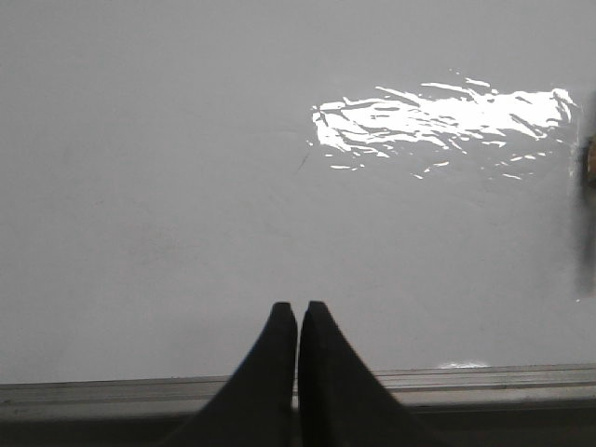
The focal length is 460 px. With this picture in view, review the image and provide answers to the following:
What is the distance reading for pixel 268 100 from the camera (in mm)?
308

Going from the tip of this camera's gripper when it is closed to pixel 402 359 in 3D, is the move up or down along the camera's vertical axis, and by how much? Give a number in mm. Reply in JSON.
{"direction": "down", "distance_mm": 54}

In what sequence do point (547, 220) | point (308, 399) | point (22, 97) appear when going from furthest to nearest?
point (22, 97), point (547, 220), point (308, 399)

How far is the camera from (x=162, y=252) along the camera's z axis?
0.923ft

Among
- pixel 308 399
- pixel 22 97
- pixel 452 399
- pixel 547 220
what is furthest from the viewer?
pixel 22 97

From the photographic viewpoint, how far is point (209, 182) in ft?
0.96

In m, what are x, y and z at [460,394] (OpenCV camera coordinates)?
(0.088, 0.103, 0.251)

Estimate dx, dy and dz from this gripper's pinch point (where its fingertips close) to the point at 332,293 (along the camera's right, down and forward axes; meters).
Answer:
(0.021, 0.020, 0.157)

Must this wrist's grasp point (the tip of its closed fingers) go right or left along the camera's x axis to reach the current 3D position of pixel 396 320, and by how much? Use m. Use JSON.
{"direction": "right", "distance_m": 0.057}

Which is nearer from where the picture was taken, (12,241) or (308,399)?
(308,399)

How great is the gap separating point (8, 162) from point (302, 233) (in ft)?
0.65

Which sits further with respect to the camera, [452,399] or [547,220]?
[547,220]

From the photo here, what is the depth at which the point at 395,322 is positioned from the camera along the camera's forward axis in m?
0.27

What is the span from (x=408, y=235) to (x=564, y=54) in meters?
0.17

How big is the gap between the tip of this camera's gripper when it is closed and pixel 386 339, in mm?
162

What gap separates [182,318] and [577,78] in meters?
0.30

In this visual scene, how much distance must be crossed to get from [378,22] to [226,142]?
0.14m

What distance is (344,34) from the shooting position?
32.5cm

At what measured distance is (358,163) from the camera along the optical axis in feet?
0.96

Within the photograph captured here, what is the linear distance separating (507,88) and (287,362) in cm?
28.5

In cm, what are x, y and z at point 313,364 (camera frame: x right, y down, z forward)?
(0.3, 3.0, 8.6)

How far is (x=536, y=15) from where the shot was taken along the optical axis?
1.064 feet

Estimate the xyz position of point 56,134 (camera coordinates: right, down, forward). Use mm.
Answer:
(-158, -46, 301)

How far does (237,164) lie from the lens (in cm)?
29.5

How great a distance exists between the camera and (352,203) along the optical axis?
0.29 m

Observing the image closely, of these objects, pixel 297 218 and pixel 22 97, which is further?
pixel 22 97

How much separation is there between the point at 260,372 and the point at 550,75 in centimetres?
31.0
